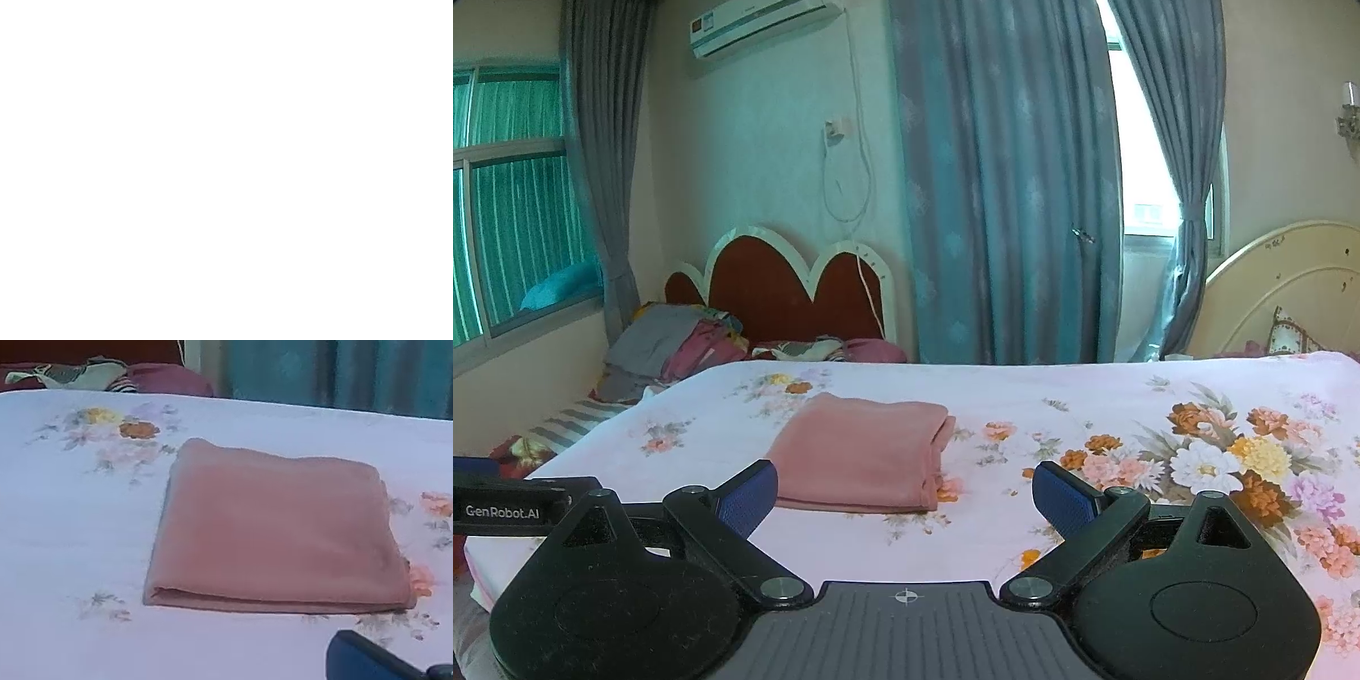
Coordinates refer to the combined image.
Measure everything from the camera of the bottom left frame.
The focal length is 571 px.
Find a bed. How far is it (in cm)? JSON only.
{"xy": [38, 532], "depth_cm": 60.9}
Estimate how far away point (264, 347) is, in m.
1.668
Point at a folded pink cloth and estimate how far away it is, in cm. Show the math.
Pixel: (277, 539)
Endpoints: (159, 520), (397, 544)
Size in the image = √((397 - 159)² + (544 - 520)²) = 239 px
Real size ≈ 24.4 cm
Depth = focal length × real size / size in the image = 571 × 24.4 / 239 = 58.3 cm
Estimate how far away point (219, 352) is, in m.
1.795
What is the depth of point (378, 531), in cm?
55.5
